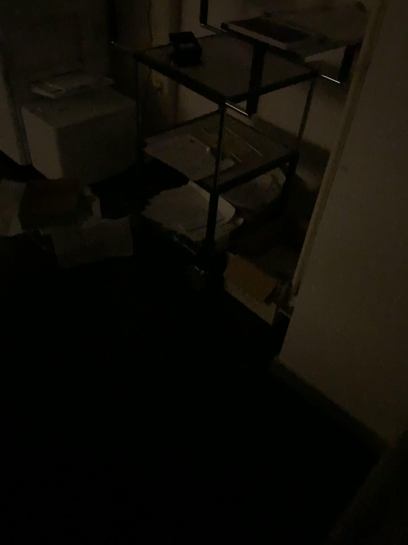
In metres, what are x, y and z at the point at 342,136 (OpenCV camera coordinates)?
(0.37, -0.35, 1.22)

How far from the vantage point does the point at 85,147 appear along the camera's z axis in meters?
2.45

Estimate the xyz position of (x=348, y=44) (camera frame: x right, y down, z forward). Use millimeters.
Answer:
(428, -652, 1334)

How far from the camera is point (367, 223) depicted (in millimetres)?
1184

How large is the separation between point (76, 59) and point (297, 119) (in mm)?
1324

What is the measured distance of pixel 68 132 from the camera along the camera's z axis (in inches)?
92.4

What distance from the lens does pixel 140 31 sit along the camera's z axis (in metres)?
2.57

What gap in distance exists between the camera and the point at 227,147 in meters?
1.92

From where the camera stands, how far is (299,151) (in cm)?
217

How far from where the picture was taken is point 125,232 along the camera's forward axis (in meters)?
2.33

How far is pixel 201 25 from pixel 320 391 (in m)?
1.85

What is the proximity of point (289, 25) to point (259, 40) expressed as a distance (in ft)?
0.72

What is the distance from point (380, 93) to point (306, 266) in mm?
591

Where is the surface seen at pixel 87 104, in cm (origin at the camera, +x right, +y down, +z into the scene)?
(-64, -89, 249)

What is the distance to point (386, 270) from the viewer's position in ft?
3.95

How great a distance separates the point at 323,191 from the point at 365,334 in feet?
1.46

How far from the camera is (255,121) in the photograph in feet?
6.97
